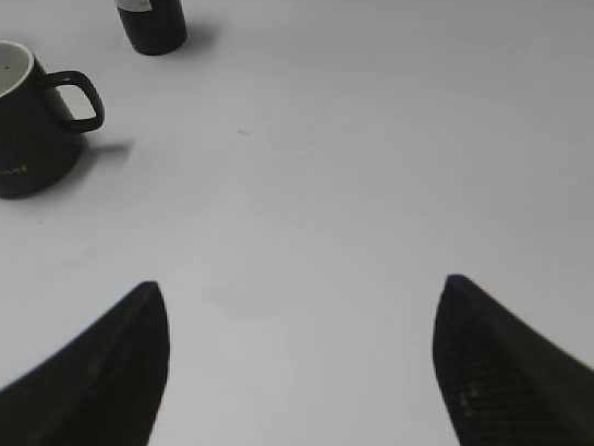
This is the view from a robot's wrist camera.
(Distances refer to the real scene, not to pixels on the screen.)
Between the point at (13, 45) and the point at (370, 104), what's the distance? Round it. Answer in a sentence. Answer: Going straight from the point at (13, 45) to the point at (370, 104) covers 29 cm.
Please tell me the depth of the point at (89, 332) as seen from the camera. Round it. Answer in a sentence. Answer: In camera coordinates, the point at (89, 332) has a depth of 10 cm.
distance camera the point at (143, 149)
Round it. Answer in a sentence. Answer: The camera is separated from the point at (143, 149) by 45 cm.
Give the depth of the point at (367, 1) relative to the camera. Round it. Answer in a sentence. Answer: The point at (367, 1) appears at a camera distance of 57 cm.
